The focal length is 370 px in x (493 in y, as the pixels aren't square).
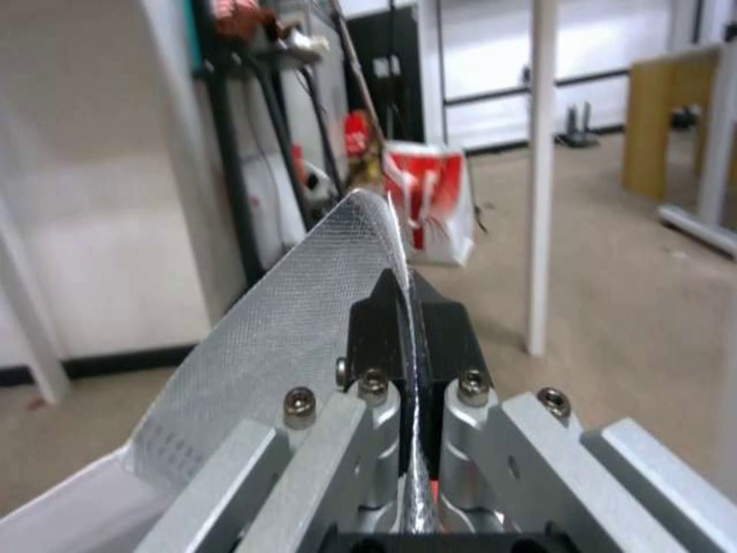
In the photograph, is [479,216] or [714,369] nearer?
[714,369]

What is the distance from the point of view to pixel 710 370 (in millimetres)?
736

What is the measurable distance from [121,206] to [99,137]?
129 mm

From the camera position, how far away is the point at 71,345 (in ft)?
3.525

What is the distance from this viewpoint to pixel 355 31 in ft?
8.713

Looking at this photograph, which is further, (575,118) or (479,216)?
(575,118)

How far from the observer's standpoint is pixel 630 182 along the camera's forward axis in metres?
1.677

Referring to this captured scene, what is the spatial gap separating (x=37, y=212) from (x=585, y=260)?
5.170 ft

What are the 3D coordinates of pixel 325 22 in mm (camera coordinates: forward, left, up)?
(2314, 287, 1196)

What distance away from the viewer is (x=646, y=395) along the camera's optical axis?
0.707m

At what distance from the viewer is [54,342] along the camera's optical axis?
3.439 ft

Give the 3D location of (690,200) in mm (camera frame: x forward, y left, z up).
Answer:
(1472, -1266, 236)

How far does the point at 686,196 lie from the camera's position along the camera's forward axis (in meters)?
1.522

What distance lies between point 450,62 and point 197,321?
2403mm

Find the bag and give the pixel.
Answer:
(307, 331)

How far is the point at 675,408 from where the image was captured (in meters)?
0.669

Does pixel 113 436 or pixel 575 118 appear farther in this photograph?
pixel 575 118

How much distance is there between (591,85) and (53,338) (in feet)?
10.374
